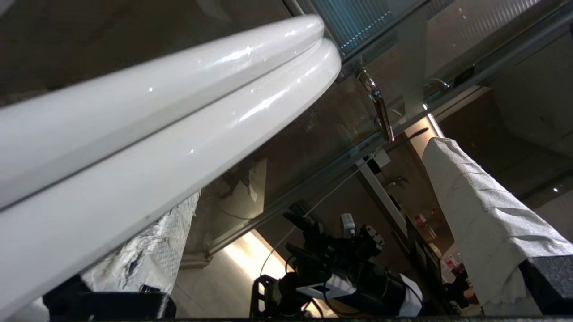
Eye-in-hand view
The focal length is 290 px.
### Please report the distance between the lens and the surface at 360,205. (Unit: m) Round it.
1.61 m.

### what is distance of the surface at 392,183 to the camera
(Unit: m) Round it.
2.17 m.

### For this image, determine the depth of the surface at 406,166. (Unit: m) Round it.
2.11 m.

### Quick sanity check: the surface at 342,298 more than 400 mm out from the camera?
Yes.

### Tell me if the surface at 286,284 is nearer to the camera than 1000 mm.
Yes.

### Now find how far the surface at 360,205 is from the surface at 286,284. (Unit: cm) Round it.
100 cm.

